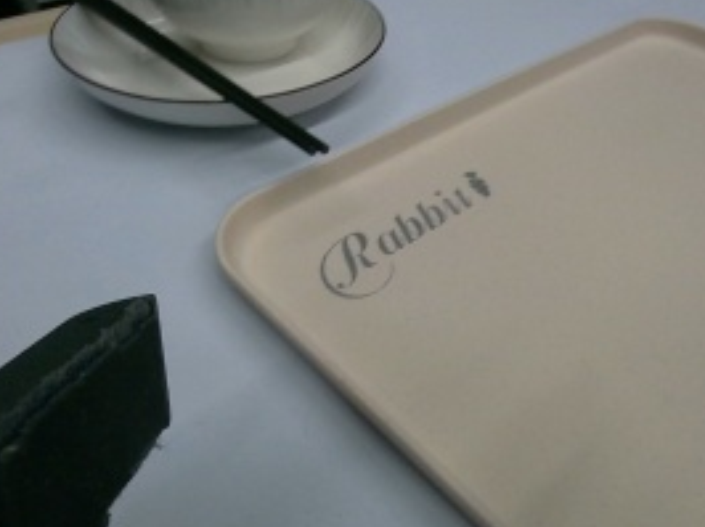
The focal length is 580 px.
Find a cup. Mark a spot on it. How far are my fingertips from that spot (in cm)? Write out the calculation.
Where the fingertips would meet: at (447, 311), depth ≈ 11.2 cm
Cup: at (245, 6), depth ≈ 29.0 cm
Forward = object depth − fingertip depth = 29.0 − 11.2 = 17.8 cm
Right of the fingertips ≈ -8.5 cm
Down from the fingertips ≈ -14.4 cm
Total distance = √(forward² + right² + down²) = √(17.8² + (-8.5)² + (-14.4)²) = 24.4 cm
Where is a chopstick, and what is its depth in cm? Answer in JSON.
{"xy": [269, 117], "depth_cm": 25.8}
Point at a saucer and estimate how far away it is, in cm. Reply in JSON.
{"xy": [144, 72], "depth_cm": 32.8}
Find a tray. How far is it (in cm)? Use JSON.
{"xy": [510, 266], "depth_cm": 23.7}
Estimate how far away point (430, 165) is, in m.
0.285
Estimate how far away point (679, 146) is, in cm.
31.1
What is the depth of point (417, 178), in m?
0.277
